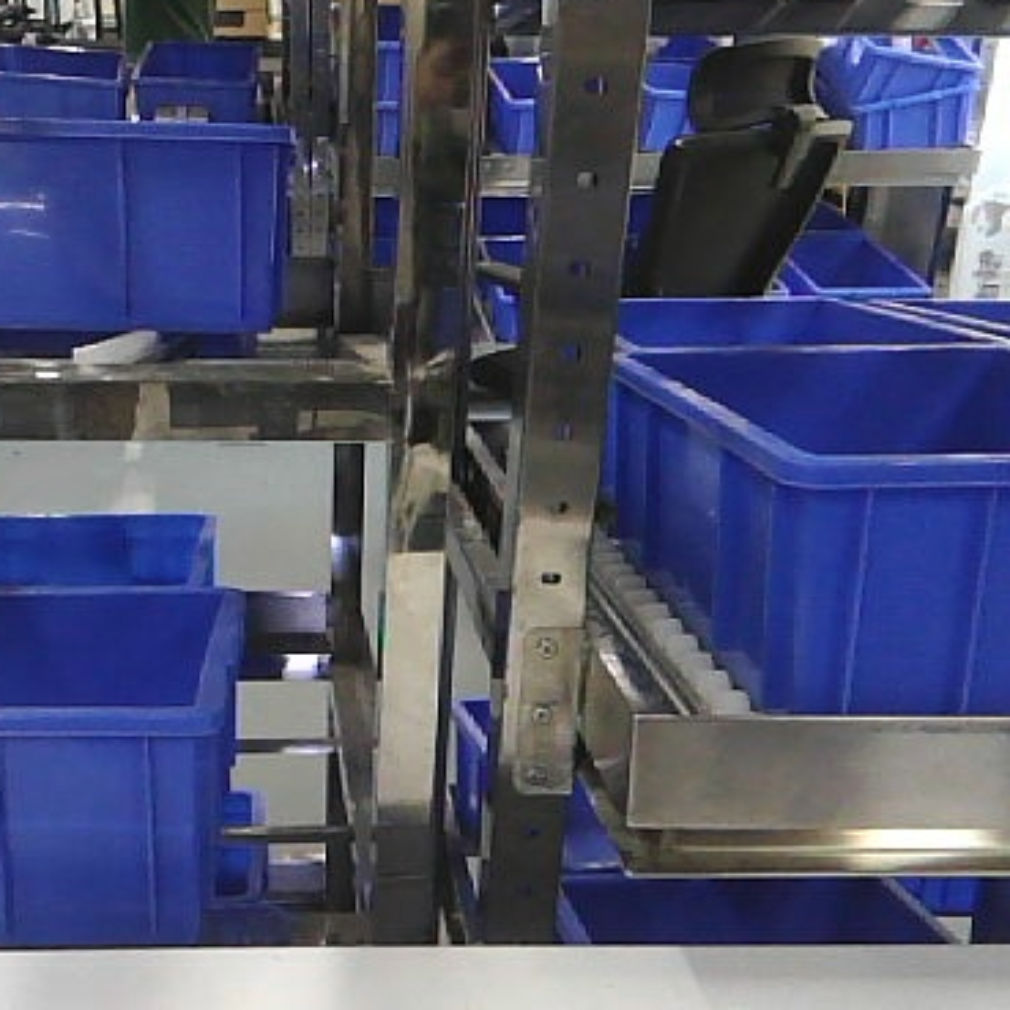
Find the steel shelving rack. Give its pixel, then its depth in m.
(666, 789), 0.770 m
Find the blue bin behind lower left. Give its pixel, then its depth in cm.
(31, 548), 161.2 cm
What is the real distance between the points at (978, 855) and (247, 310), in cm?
71.4
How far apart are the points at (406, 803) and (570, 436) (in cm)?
30.4
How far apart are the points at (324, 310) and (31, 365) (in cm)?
75.1
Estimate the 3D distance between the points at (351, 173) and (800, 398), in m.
0.532
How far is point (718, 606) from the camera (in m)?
0.884
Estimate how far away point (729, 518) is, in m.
0.861
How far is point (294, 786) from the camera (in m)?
2.296
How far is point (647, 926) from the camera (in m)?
1.377
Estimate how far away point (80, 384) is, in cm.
78.5
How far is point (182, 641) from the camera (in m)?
1.197
